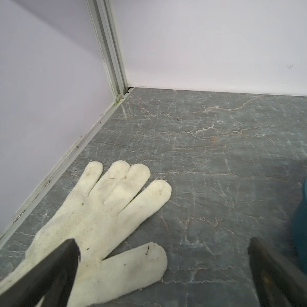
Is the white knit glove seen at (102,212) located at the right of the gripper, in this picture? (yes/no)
No.

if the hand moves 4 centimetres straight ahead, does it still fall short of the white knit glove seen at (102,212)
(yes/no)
Yes.

